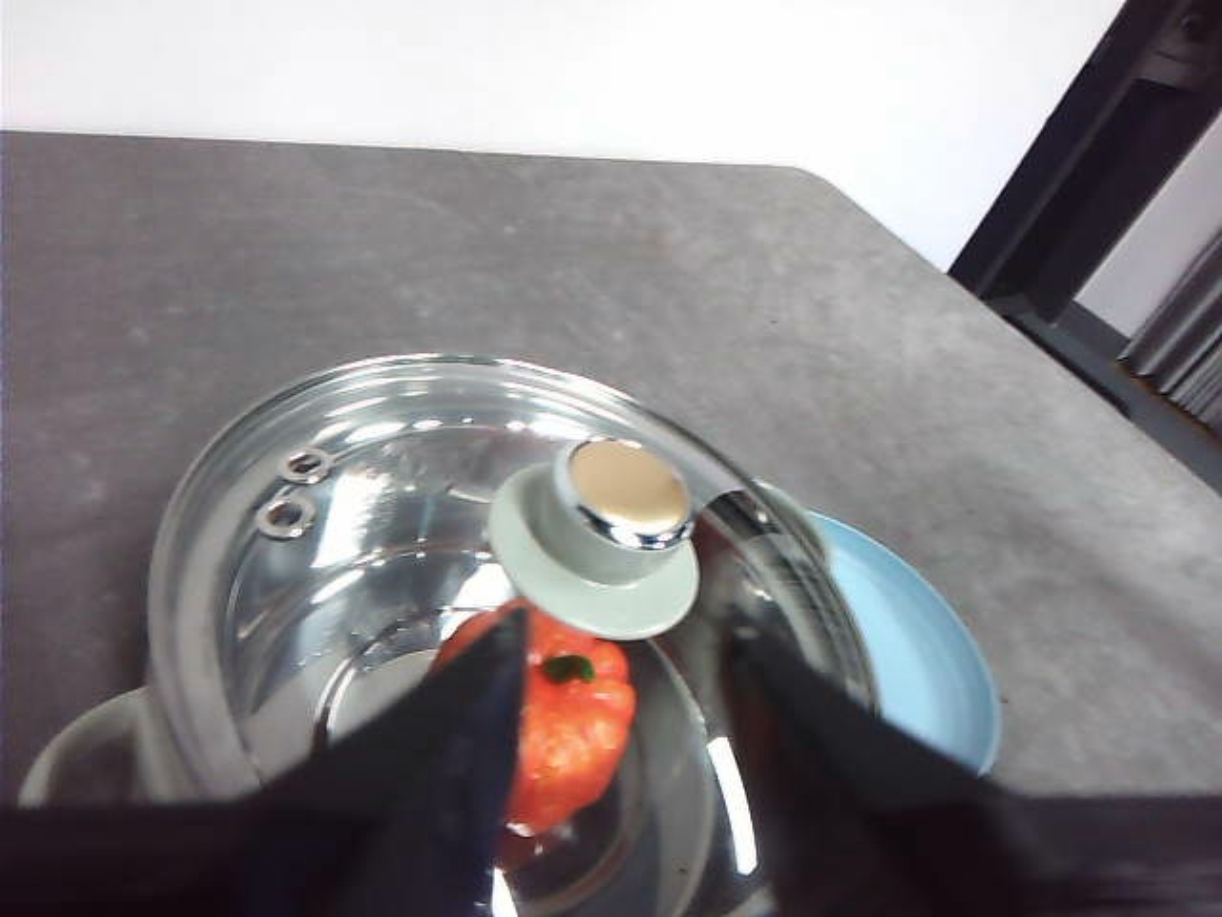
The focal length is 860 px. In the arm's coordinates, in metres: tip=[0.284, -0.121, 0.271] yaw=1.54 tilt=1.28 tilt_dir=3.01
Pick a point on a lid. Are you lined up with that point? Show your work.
Lid: pixel (514, 574)
Going straight down, the gripper lands: below the picture
Gap right in the picture ≈ -0.005 m
Gap up in the picture ≈ 0.089 m
Picture right, in the arm's axes = (cos(yaw), sin(yaw)) = (cos(1.54), sin(1.54)) = (0.031, 1.000)
Picture up, in the arm's axes = (-sin(yaw), cos(yaw)) = (-1.000, 0.031)
Move = gap right × picture right + gap up × picture up = -0.005 × (0.031, 1.000) + 0.089 × (-1.000, 0.031) = (-0.089, -0.002) m
New position = tip + move = (0.284, -0.121) + (-0.089, -0.002) = (0.195, -0.123) m
Distance to move = √((-0.089)² + (-0.002)²) = 0.089 m
Lined up (within 0.02 m)? 0.089 ≥ 0.02, so no
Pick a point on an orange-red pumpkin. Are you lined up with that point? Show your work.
Orange-red pumpkin: pixel (571, 715)
Going straight down, the gripper lands: below the picture
Gap right in the picture ≈ 0.031 m
Gap up in the picture ≈ 0.092 m
Picture right, in the arm's axes = (cos(yaw), sin(yaw)) = (cos(1.54), sin(1.54)) = (0.031, 1.000)
Picture up, in the arm's axes = (-sin(yaw), cos(yaw)) = (-1.000, 0.031)
Move = gap right × picture right + gap up × picture up = 0.031 × (0.031, 1.000) + 0.092 × (-1.000, 0.031) = (-0.091, 0.034) m
New position = tip + move = (0.284, -0.121) + (-0.091, 0.034) = (0.193, -0.087) m
Distance to move = √((-0.091)² + 0.034²) = 0.097 m
Lined up (within 0.02 m)? 0.097 ≥ 0.02, so no
